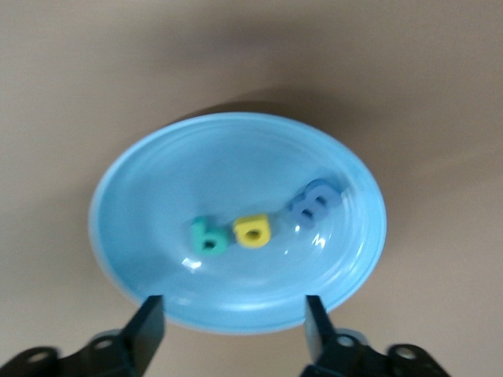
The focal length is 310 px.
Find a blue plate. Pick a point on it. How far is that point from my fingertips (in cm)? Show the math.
Where the fingertips would meet: pixel (234, 307), depth ~ 16.4 cm
Blue plate: pixel (157, 172), depth ~ 19.2 cm
Forward = object depth - fingertip depth = 19.2 - 16.4 = 2.8 cm
Right of the fingertips ~ -5.0 cm
Down from the fingertips ~ -7.5 cm
Straight-line distance = sqrt(forward**2 + right**2 + down**2) = sqrt(2.8**2 + (-5.0)**2 + (-7.5)**2) = 9.4 cm
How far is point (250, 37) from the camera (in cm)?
16.0
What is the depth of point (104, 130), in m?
0.19
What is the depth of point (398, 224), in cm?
23.4
